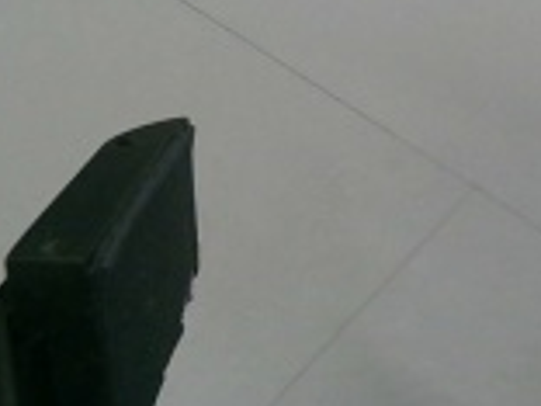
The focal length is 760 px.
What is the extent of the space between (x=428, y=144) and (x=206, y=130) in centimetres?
6.2

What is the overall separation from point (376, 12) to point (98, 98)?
8.7cm

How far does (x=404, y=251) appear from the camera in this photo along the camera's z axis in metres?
0.181

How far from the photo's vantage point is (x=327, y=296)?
7.04 inches

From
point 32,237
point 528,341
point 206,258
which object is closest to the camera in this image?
point 32,237

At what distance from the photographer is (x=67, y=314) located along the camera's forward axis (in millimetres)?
72

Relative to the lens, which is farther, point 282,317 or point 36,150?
point 36,150

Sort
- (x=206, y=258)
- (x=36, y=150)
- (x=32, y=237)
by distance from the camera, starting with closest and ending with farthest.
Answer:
(x=32, y=237)
(x=206, y=258)
(x=36, y=150)

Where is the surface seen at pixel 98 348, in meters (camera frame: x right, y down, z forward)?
(-0.015, 0.013, 0.073)

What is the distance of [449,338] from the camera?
16.8cm

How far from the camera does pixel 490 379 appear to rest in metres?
0.161

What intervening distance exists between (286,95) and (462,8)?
6.1cm

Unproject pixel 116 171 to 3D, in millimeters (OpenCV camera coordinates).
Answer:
(-17, -4, 88)

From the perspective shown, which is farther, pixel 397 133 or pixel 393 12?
pixel 393 12

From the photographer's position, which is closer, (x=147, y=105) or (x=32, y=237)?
(x=32, y=237)

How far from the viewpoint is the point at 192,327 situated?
0.181 m

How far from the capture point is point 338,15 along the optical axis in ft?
0.749

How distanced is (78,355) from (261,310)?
10.8 centimetres

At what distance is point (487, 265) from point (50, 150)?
0.124 metres

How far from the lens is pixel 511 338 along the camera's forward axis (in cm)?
16.5

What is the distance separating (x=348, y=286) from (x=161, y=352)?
95 millimetres

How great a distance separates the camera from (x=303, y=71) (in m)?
0.218

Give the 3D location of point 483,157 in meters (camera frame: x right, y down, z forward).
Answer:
(0.056, -0.012, 0.191)
